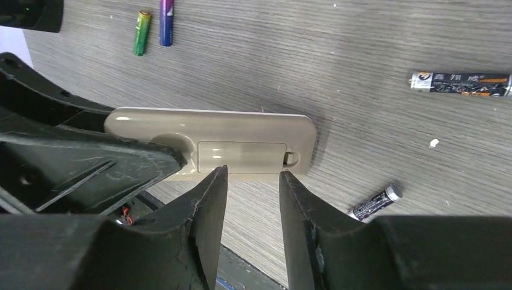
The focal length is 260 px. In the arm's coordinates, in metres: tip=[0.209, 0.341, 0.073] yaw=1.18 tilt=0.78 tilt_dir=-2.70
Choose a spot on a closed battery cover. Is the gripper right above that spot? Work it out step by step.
Closed battery cover: at (241, 154)
Going straight down, the gripper lands at: (276, 159)
Offset right in the picture ≈ -0.016 m
Offset up in the picture ≈ 0.005 m
Picture right, in the arm's axes = (cos(yaw), sin(yaw)) = (cos(1.18), sin(1.18)) = (0.381, 0.925)
Picture up, in the arm's axes = (-sin(yaw), cos(yaw)) = (-0.925, 0.381)
Move = offset right × picture right + offset up × picture up = -0.016 × (0.381, 0.925) + 0.005 × (-0.925, 0.381) = (-0.011, -0.013) m
Target = tip + move = (0.209, 0.341) + (-0.011, -0.013) = (0.198, 0.328) m
Distance to move = √((-0.011)² + (-0.013)²) = 0.017 m
Lined up (within 0.02 m)? 0.017 < 0.02, so yes
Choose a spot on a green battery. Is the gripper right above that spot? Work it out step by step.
Green battery: at (142, 32)
Going straight down, the gripper lands at: (276, 159)
Offset right in the picture ≈ -0.164 m
Offset up in the picture ≈ 0.078 m
Picture right, in the arm's axes = (cos(yaw), sin(yaw)) = (cos(1.18), sin(1.18)) = (0.381, 0.925)
Picture up, in the arm's axes = (-sin(yaw), cos(yaw)) = (-0.925, 0.381)
Move = offset right × picture right + offset up × picture up = -0.164 × (0.381, 0.925) + 0.078 × (-0.925, 0.381) = (-0.135, -0.122) m
Target = tip + move = (0.209, 0.341) + (-0.135, -0.122) = (0.074, 0.219) m
Distance to move = √((-0.135)² + (-0.122)²) = 0.182 m
Lined up (within 0.02 m)? 0.182 ≥ 0.02, so no
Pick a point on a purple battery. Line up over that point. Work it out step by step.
Purple battery: at (167, 21)
Going straight down, the gripper lands at: (276, 159)
Offset right in the picture ≈ -0.126 m
Offset up in the picture ≈ 0.086 m
Picture right, in the arm's axes = (cos(yaw), sin(yaw)) = (cos(1.18), sin(1.18)) = (0.381, 0.925)
Picture up, in the arm's axes = (-sin(yaw), cos(yaw)) = (-0.925, 0.381)
Move = offset right × picture right + offset up × picture up = -0.126 × (0.381, 0.925) + 0.086 × (-0.925, 0.381) = (-0.128, -0.084) m
Target = tip + move = (0.209, 0.341) + (-0.128, -0.084) = (0.081, 0.257) m
Distance to move = √((-0.128)² + (-0.084)²) = 0.153 m
Lined up before moving (within 0.02 m)? 0.153 ≥ 0.02, so no
